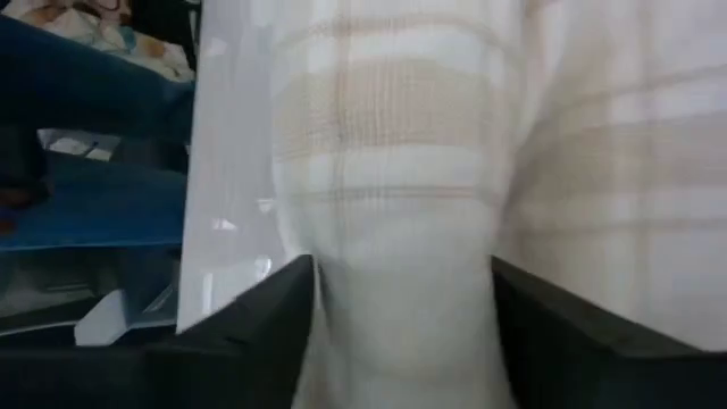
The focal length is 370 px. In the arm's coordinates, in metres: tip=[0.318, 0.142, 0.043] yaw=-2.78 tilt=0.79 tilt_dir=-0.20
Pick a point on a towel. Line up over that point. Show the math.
Towel: pixel (386, 170)
Spot straight below the gripper: (398, 270)
Offset right in the picture ≈ 0.007 m (as if seen from straight overhead; perspective puts the point's pixel left of the landing spot)
Offset up in the picture ≈ 0.028 m
Picture right, in the arm's axes = (cos(yaw), sin(yaw)) = (cos(-2.78), sin(-2.78)) = (-0.935, -0.354)
Picture up, in the arm's axes = (-sin(yaw), cos(yaw)) = (0.354, -0.935)
Move = offset right × picture right + offset up × picture up = 0.007 × (-0.935, -0.354) + 0.028 × (0.354, -0.935) = (0.003, -0.029) m
Target = tip + move = (0.318, 0.142) + (0.003, -0.029) = (0.321, 0.113) m
Length of the move = √(0.003² + (-0.029)²) = 0.029 m
Lined up before the move (within 0.02 m)? 0.029 ≥ 0.02, so no
